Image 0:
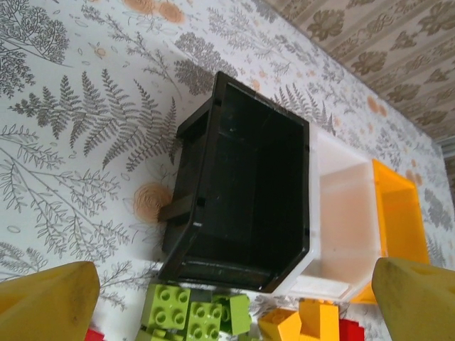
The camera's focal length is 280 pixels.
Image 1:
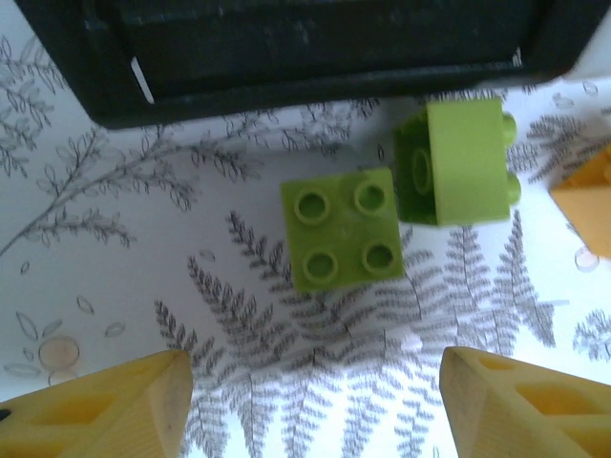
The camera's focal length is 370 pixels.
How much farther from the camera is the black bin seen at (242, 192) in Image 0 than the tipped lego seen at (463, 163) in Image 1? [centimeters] 23.0 centimeters
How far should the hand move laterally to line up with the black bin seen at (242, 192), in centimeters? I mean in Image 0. 1.1 centimeters right
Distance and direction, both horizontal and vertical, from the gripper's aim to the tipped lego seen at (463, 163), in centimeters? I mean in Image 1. 3.6 centimeters right / 4.7 centimeters up
